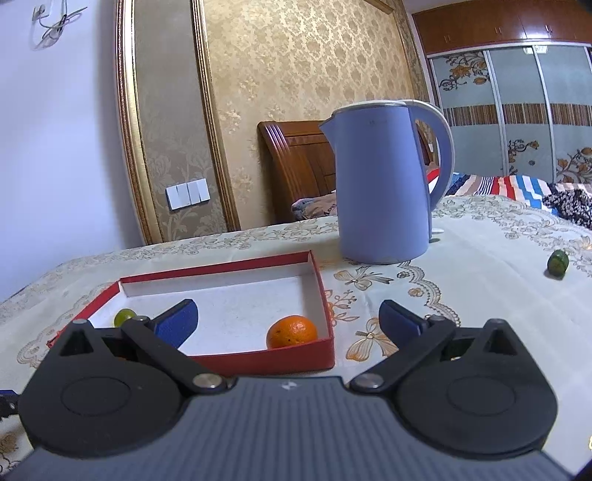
Prompt: Shove the orange @ (292, 329) away from the kettle: does it go right or left in this picture?
Response: left

Prompt: If image x increased to the left instead, would the x of the kettle minus the x of the orange @ (292, 329) be negative or positive?
Response: negative

Prompt: If rows were numbered upward starting from the bottom edge, which of the orange @ (292, 329) or the kettle would be in a lower-numbered row?
Response: the orange

Prompt: Towing the kettle and the orange @ (292, 329) away from the lens together, is the kettle the trailing one?
Response: no

Prompt: Which of the orange @ (292, 329) or the kettle would throw a shadow covering more area if both stood equally far from a single light?
Response: the kettle

